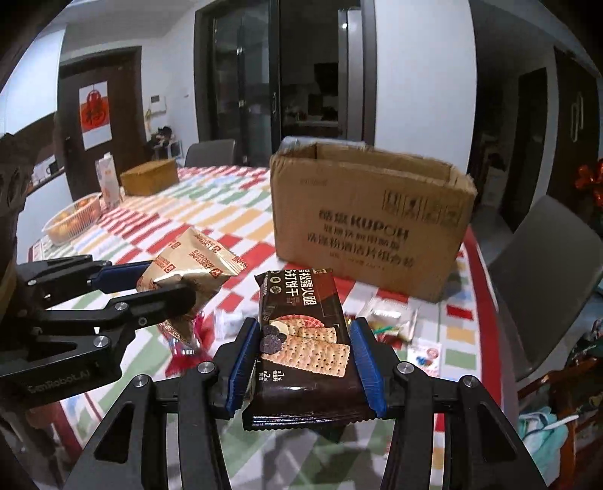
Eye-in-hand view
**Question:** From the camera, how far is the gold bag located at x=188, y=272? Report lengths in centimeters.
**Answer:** Roughly 12.3 centimetres.

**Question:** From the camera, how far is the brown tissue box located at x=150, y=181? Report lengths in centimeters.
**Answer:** Roughly 66.7 centimetres.

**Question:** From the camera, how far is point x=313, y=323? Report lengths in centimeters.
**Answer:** Roughly 12.2 centimetres.

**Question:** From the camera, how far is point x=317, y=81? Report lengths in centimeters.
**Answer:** Roughly 302.6 centimetres.

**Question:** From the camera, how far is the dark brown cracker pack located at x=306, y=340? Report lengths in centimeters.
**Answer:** Roughly 11.2 centimetres.

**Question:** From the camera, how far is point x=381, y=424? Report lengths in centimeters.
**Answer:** Roughly 14.3 centimetres.

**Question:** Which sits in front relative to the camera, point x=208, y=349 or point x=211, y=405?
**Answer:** Point x=211, y=405, by the look of it.

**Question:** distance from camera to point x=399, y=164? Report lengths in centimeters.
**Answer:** Point x=399, y=164 sits about 32.1 centimetres away.

